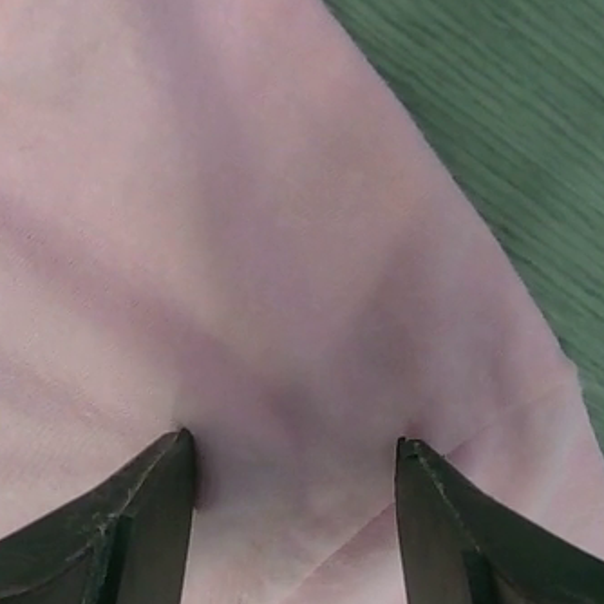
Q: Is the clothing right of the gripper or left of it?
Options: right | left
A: left
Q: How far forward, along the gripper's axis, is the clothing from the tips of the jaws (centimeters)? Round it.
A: 3 centimetres
